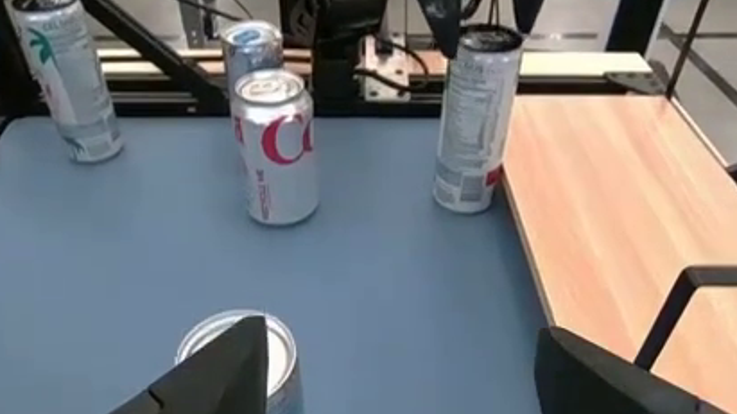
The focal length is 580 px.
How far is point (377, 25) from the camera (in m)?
0.63
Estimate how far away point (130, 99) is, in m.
0.66
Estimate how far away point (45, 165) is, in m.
0.59
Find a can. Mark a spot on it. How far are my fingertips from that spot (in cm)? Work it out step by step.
Where the fingertips would meet: pixel (413, 351), depth ≈ 10.9 cm
Can: pixel (483, 70), depth ≈ 44.3 cm
Forward = object depth - fingertip depth = 44.3 - 10.9 = 33.4 cm
Right of the fingertips ≈ 8.6 cm
Down from the fingertips ≈ -15.7 cm
Total distance = √(forward² + right² + down²) = √(33.4² + 8.6² + (-15.7)²) = 37.9 cm
